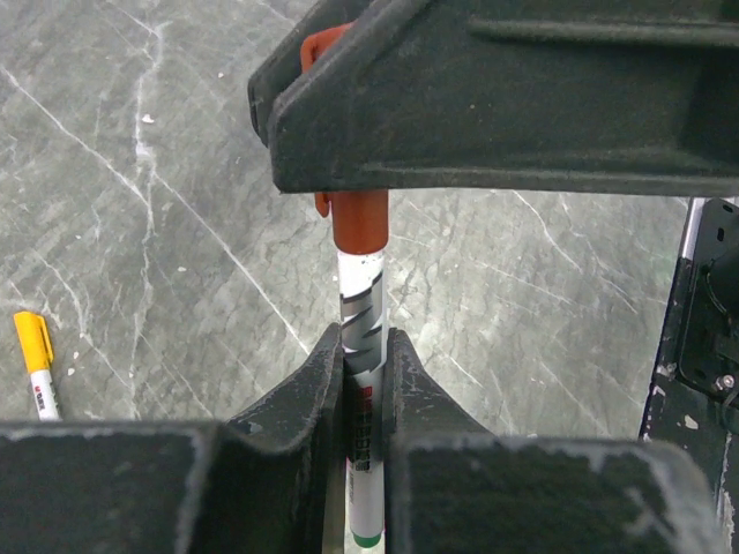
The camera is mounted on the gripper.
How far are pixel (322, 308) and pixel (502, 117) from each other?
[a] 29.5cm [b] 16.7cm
[a]
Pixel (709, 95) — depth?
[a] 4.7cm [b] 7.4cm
[b]
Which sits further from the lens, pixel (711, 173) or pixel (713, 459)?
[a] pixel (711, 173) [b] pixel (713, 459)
[b]
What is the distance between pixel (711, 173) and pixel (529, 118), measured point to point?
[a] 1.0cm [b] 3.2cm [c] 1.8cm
[b]
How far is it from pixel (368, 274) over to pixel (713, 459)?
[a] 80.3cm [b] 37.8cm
[b]
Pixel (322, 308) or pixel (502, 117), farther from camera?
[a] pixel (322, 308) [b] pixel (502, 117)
[a]
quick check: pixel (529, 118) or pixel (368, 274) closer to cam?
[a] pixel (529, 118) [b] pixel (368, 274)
[a]
